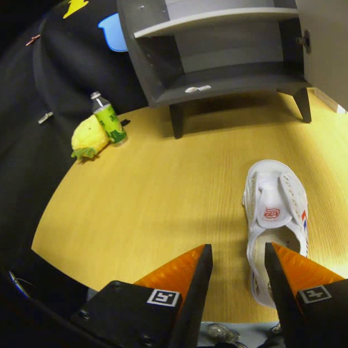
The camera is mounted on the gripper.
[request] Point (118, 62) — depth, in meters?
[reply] 0.645 m.
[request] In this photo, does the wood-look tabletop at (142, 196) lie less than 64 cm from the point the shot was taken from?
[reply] Yes.
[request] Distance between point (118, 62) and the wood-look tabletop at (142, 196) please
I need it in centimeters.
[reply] 68.3 cm.
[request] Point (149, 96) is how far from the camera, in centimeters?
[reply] 38.9 cm.
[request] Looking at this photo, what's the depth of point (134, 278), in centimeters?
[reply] 25.7 cm.
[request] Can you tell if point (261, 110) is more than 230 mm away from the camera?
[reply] Yes.
